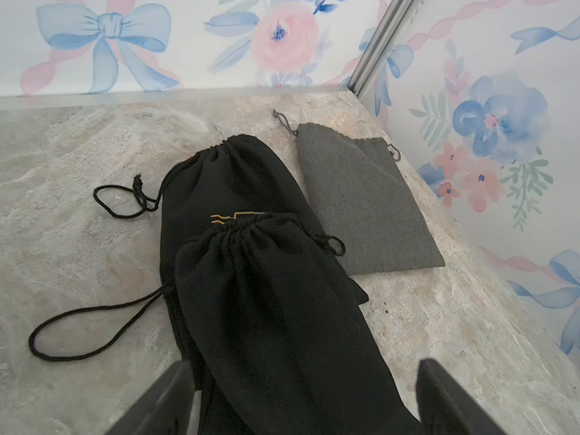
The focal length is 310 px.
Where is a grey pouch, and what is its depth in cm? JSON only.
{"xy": [359, 203], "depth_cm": 45.8}
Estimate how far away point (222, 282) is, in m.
0.215
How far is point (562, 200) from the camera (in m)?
0.497
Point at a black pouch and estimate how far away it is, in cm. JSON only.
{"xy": [277, 322], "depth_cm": 21.6}
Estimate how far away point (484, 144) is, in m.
0.570
